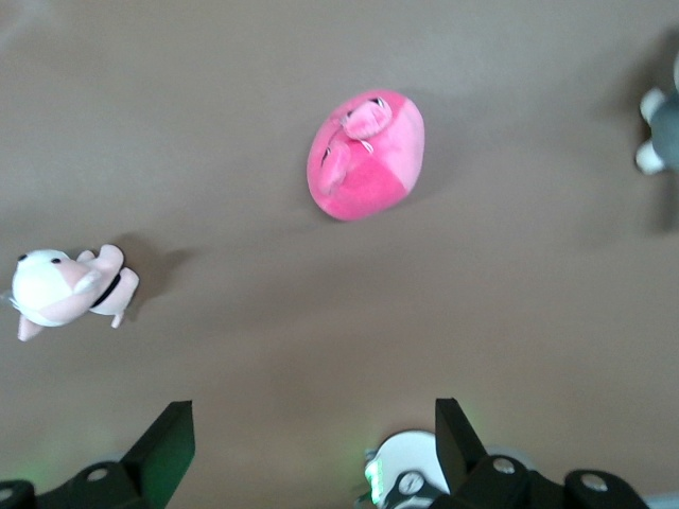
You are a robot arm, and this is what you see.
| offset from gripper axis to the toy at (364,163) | Right: 0.041 meters and up: 0.132 meters. |
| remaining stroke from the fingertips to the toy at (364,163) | 0.355 meters. |
